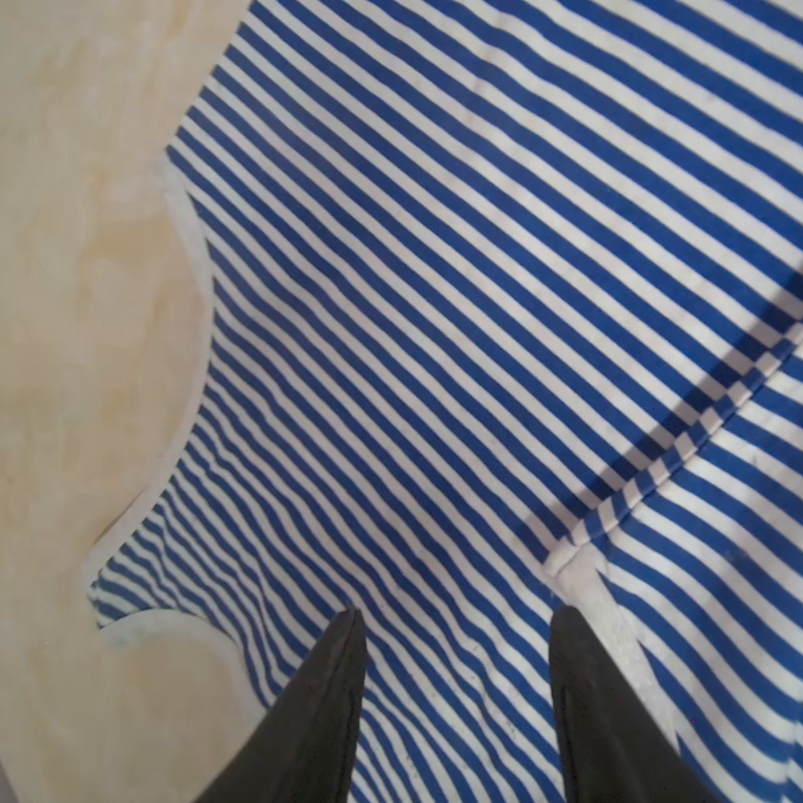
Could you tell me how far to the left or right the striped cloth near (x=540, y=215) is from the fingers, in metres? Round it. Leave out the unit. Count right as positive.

0.03

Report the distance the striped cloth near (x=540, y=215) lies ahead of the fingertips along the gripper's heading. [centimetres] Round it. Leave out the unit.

9

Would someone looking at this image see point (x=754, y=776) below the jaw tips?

yes

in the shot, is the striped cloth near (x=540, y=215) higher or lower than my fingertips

higher

